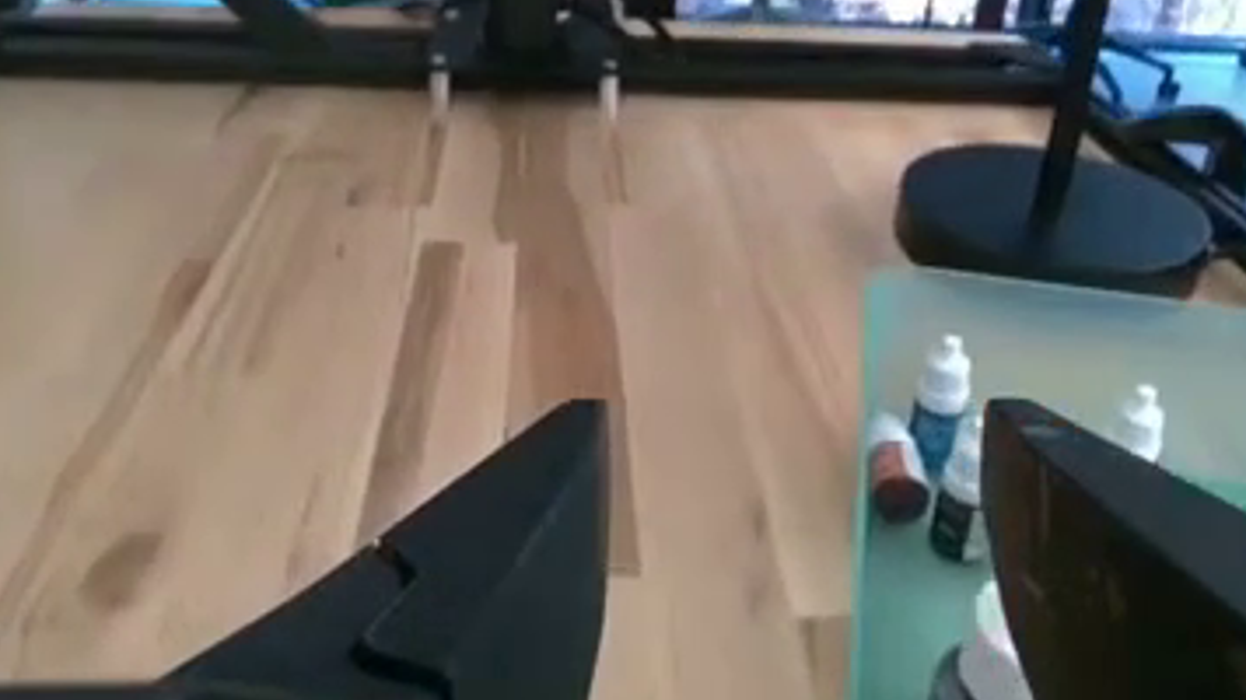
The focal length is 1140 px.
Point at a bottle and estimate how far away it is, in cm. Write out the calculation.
Location: (943, 390)
Endpoints: (924, 471), (958, 336)
Apparent size = sqrt((958 - 924)**2 + (471 - 336)**2) = 139 px
Physical size ~ 4.8 cm
Depth = focal length * physical size / apparent size = 1140 * 4.8 / 139 = 39.4 cm
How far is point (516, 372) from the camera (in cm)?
44.2
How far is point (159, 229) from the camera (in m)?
0.526
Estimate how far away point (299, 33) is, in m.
0.711
